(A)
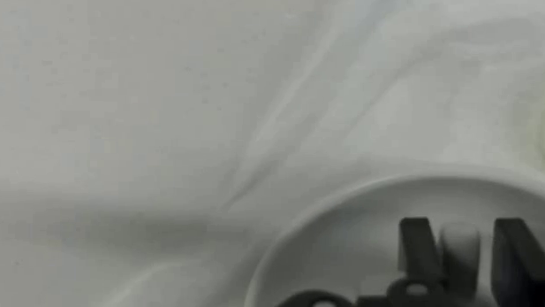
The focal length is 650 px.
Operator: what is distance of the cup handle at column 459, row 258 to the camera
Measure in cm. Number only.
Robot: 18.6
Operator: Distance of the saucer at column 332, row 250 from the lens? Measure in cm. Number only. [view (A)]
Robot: 20.6
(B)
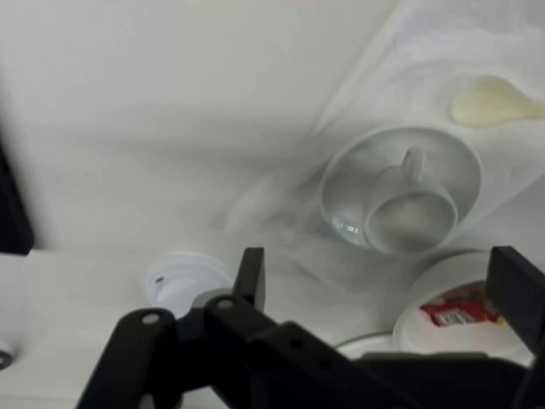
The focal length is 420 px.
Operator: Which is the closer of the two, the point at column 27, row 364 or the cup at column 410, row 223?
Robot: cup at column 410, row 223
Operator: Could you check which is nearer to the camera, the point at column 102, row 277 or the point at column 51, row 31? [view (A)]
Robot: point at column 51, row 31
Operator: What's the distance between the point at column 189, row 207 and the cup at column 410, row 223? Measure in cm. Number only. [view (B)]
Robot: 18.3
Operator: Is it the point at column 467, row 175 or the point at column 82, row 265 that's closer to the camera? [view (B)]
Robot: point at column 467, row 175
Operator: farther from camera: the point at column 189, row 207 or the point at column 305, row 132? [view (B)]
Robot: point at column 189, row 207
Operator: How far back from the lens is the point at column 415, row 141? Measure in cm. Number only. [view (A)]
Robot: 18.5
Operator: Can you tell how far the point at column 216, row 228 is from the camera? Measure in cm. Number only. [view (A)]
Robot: 20.8
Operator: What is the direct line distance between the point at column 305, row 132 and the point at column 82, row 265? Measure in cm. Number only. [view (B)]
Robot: 25.6
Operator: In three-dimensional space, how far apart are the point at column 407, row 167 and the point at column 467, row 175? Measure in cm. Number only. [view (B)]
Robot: 4.5
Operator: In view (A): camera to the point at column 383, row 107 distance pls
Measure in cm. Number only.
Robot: 18.2
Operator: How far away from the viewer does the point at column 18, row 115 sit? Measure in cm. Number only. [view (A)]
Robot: 20.1
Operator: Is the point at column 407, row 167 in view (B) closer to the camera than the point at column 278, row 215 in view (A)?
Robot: No.
